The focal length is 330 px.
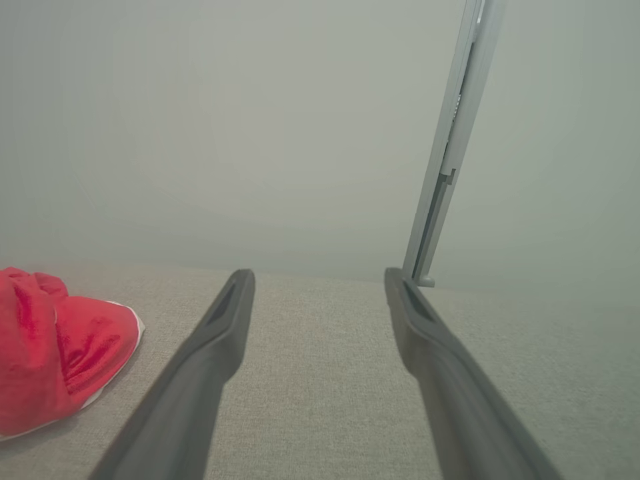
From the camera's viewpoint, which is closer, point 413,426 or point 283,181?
point 413,426

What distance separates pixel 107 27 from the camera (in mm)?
558

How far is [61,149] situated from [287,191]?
43.9 cm

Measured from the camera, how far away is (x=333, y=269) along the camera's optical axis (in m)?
0.761

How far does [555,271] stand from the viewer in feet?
2.580

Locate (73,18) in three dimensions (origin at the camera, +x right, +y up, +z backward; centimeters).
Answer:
(-41.5, 37.3, -54.9)

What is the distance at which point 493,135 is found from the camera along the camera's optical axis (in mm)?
663

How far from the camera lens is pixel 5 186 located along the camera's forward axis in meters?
0.648

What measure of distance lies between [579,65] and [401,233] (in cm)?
46.4

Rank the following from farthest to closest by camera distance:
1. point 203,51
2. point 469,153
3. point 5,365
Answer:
point 469,153
point 203,51
point 5,365

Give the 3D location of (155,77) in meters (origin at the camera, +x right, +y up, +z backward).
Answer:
(-0.293, 0.289, -0.592)

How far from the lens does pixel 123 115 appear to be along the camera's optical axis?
0.613 m

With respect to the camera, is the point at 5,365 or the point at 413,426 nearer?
the point at 5,365

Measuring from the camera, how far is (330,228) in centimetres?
72.3

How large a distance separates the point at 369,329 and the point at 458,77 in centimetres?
52.8

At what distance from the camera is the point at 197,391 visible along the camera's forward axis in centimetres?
6.6

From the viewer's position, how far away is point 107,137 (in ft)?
2.053

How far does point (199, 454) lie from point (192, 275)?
40.2 cm

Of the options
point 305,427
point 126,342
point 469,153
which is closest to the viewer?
point 305,427

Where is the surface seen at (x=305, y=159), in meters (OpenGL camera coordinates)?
(-0.029, 0.161, -0.663)

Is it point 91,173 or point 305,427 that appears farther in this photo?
point 91,173

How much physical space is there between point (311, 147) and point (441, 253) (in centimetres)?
38.8

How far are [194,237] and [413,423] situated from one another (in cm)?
60.2
